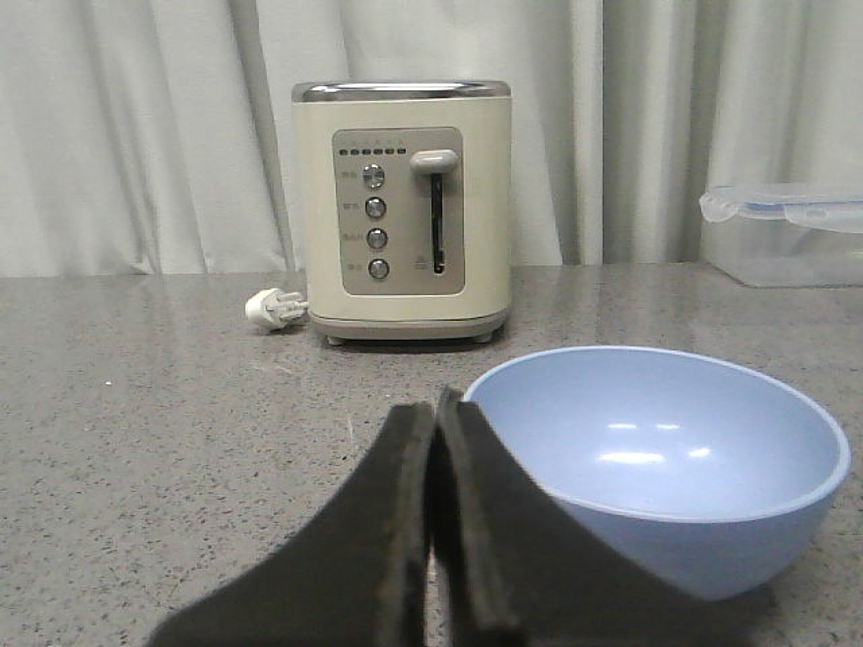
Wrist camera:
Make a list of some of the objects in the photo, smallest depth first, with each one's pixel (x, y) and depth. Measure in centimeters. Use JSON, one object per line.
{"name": "light blue bowl", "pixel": [712, 476], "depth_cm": 28.1}
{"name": "cream toaster", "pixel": [406, 185], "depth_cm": 42.5}
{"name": "clear plastic container", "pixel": [798, 235], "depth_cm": 56.8}

